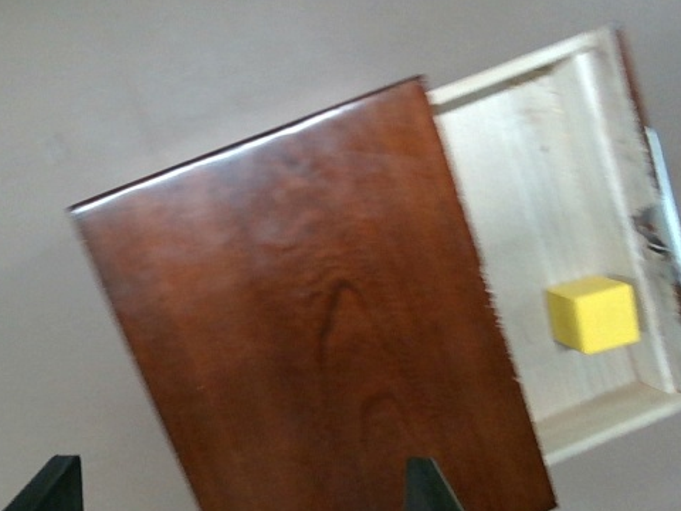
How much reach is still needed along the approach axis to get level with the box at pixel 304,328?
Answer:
8.9 inches forward.
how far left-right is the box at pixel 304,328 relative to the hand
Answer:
1.1 inches right or so.
